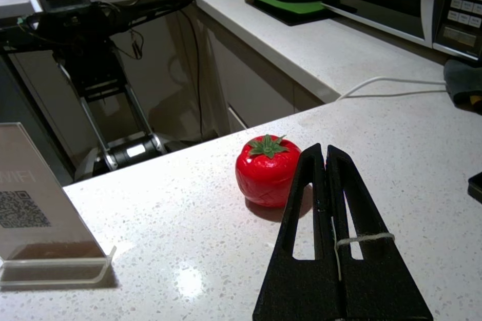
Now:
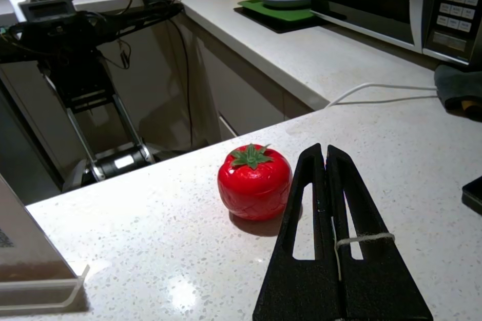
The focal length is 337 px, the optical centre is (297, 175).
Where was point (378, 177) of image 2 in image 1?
[387, 168]
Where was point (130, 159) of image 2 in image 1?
[141, 148]
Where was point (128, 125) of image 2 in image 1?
[140, 115]
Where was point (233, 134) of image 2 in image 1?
[243, 125]
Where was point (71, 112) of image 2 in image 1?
[84, 101]
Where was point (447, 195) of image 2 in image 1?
[454, 187]
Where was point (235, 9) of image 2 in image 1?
[246, 1]
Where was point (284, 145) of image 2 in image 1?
[297, 136]
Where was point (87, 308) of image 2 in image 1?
[115, 285]
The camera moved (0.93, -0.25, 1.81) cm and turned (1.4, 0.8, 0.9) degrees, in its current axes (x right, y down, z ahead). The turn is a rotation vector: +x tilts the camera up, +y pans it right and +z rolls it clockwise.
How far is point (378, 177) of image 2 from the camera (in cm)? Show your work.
In image 1: (387, 168)
Lens distortion: small
Without the rotation = (387, 168) rotated by (-1.4, -0.8, -0.9) degrees = (382, 175)
Disparity in x = 382 - 378 = 4 px, too small to triangulate
Estimated depth ≈ 39.0 cm
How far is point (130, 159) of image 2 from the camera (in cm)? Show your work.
In image 1: (141, 148)
Lens distortion: small
Without the rotation = (141, 148) rotated by (-1.4, -0.8, -0.9) degrees = (135, 159)
Disparity in x = 135 - 130 = 5 px, too small to triangulate
Estimated depth ≈ 107.0 cm
